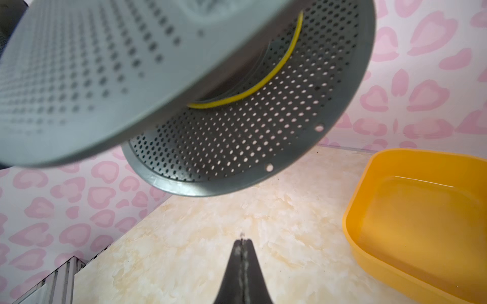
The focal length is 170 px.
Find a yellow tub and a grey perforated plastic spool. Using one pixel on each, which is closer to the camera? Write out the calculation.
Yellow tub: pixel (415, 217), depth ≈ 29.2 cm
Grey perforated plastic spool: pixel (212, 151), depth ≈ 11.6 cm
Depths: 11.6 < 29.2
Closer to the camera: grey perforated plastic spool
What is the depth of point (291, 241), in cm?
33.8
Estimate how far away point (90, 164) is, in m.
0.526
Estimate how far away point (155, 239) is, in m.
0.470
